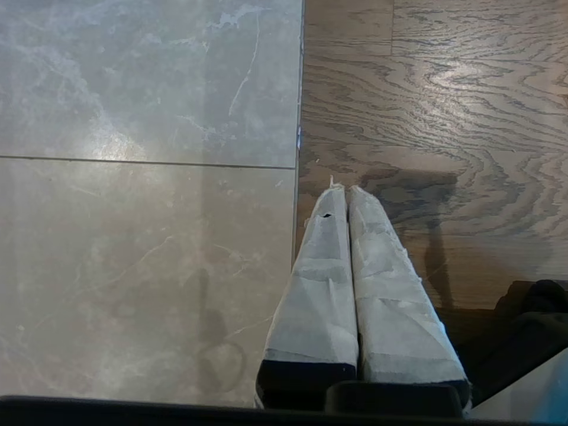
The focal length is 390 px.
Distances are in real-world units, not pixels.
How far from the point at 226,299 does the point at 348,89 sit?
1.193 ft

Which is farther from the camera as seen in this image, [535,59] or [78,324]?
[78,324]

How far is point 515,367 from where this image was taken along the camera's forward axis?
37.0 cm

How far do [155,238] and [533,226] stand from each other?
0.57 metres

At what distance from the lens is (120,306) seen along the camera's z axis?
613 mm

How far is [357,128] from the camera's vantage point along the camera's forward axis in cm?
55.0

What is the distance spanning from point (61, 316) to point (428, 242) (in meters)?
0.59

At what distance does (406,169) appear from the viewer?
1.795 feet

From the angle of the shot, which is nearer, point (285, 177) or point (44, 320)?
point (285, 177)

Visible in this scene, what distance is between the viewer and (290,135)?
1.838ft

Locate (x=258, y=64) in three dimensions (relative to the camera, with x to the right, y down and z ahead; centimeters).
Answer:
(-3.4, -21.6, 55.7)

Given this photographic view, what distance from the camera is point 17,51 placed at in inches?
23.53

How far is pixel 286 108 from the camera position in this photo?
55.8 centimetres

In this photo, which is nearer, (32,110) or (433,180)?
(433,180)

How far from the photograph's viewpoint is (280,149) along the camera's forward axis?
56.3 centimetres

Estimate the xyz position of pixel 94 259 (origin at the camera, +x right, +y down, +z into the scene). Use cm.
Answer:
(-29.1, 7.2, 61.0)

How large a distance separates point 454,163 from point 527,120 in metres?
0.12

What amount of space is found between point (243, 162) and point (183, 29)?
0.21 metres

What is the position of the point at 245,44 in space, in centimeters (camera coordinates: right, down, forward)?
(-5.3, -24.4, 55.7)

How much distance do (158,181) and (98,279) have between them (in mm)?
185

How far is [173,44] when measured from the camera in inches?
22.40
